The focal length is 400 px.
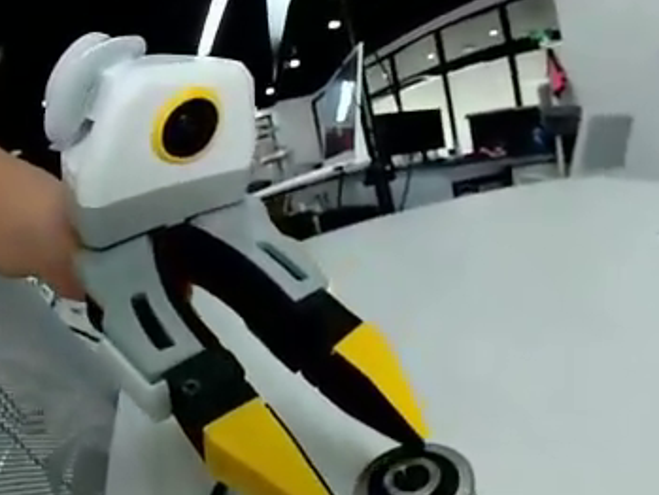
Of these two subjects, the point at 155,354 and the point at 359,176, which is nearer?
the point at 155,354

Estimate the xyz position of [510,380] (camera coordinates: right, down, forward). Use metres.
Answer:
(0.094, 0.068, 0.184)

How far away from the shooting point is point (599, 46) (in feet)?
6.144

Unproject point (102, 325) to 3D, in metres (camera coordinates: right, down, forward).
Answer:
(-0.077, 0.020, 0.117)

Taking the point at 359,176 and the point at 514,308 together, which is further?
the point at 359,176

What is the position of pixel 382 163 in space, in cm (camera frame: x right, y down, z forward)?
(10.3, -17.8, 82.7)

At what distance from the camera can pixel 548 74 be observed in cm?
210.0

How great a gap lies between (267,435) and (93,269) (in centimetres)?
8.7

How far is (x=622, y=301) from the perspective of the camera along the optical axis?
235 millimetres

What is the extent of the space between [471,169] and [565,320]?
2.024 m

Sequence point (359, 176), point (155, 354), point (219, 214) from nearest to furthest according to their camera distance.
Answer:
point (155, 354), point (219, 214), point (359, 176)

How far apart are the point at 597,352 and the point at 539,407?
0.064m

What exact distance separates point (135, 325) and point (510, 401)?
0.547ft

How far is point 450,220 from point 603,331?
1.433 feet

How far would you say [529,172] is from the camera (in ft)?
6.910

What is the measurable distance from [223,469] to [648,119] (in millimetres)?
2599

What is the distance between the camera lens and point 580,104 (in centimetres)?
211.6

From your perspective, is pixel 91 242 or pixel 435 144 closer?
pixel 91 242

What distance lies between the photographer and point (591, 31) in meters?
1.884

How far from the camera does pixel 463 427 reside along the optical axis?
15.9 centimetres

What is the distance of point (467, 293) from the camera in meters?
0.311

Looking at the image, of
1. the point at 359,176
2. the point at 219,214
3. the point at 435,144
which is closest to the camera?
the point at 219,214

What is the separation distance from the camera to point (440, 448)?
4.89 inches
